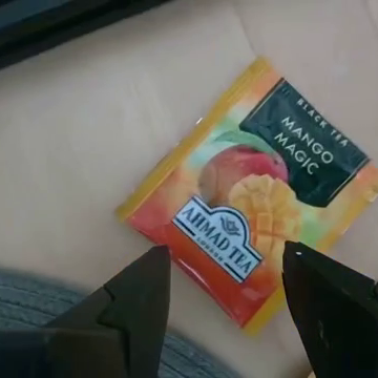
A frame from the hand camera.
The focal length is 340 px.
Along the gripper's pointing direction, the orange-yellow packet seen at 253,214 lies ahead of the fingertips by 2 centimeters.
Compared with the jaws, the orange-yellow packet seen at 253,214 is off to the right.
